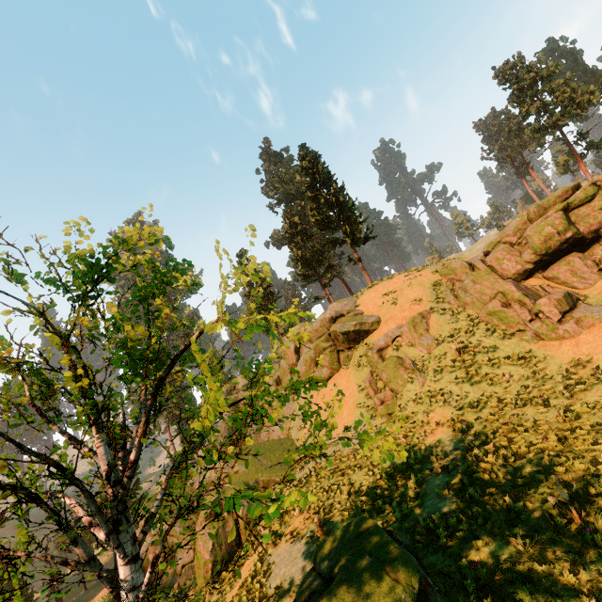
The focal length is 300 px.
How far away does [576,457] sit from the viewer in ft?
26.8

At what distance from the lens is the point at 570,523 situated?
674 cm

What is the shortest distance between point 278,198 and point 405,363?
154 feet

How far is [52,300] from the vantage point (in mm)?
3836

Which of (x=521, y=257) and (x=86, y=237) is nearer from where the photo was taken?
(x=86, y=237)

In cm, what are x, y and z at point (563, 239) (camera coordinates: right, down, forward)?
(1303, -305, 1492)

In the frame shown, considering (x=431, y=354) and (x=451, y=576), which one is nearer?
(x=451, y=576)

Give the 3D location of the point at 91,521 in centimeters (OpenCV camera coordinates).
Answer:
(-379, 400, 545)

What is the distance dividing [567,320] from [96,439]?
15917 mm

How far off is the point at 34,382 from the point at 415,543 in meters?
10.2

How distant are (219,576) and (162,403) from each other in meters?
15.6

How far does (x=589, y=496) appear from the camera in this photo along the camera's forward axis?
7.01 m

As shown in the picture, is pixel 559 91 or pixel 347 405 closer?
pixel 347 405

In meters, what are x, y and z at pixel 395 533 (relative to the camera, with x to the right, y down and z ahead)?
(2.06, 5.08, 6.57)

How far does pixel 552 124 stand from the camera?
1517 inches

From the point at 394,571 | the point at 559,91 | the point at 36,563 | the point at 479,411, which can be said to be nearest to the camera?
the point at 394,571

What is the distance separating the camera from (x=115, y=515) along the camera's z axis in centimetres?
468

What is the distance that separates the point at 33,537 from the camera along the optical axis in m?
6.09

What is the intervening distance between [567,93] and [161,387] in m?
50.6

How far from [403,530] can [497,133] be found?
263 ft

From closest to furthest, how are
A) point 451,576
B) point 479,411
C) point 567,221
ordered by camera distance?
point 451,576
point 479,411
point 567,221

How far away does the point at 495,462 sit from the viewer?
31.3 feet

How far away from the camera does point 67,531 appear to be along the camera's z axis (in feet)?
15.2
